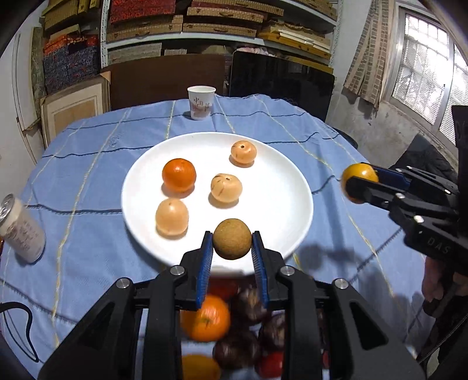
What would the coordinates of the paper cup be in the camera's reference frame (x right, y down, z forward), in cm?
-7.5, -22.5, 40.5

